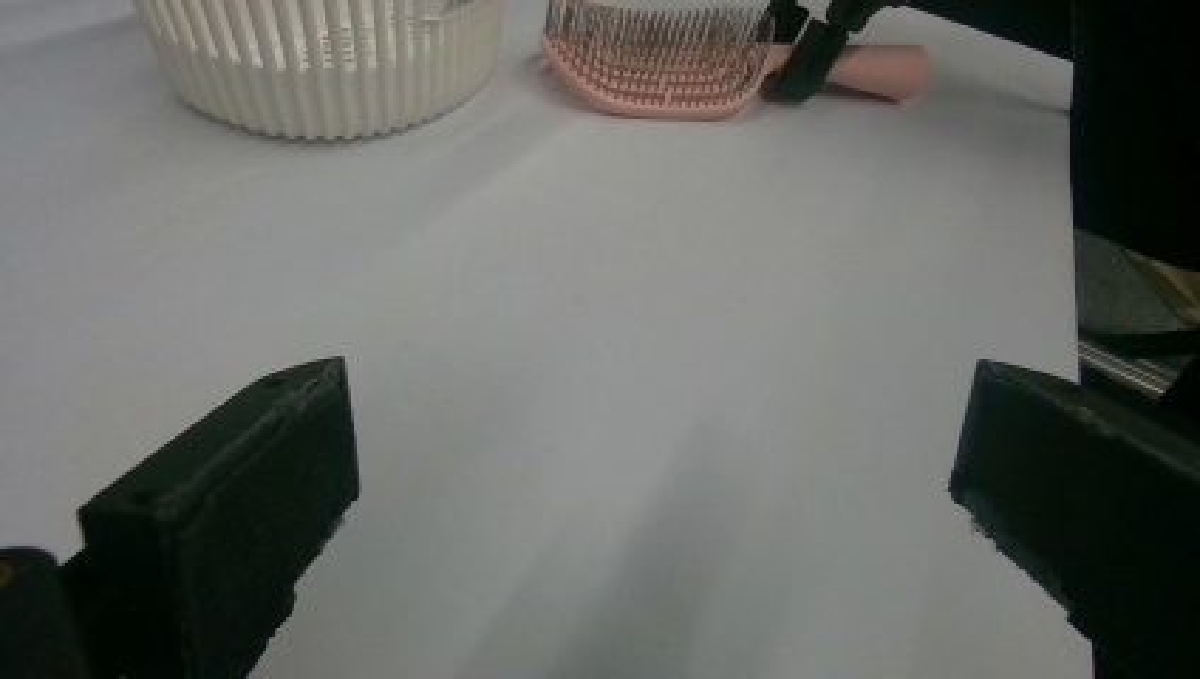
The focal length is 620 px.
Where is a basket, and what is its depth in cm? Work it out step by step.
Location: (298, 80)
Edge pixels: (165, 70), (491, 70)
Span in the image = 491 - 165 = 326 px
Physical span: about 12.7 cm
Distance from the camera = focal length * physical span / span in the image = 620 * 12.7 / 326 = 24.2 cm
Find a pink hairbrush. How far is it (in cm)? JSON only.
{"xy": [677, 63], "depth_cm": 32.2}
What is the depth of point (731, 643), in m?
0.147
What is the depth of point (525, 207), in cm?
24.3
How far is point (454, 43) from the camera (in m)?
0.247
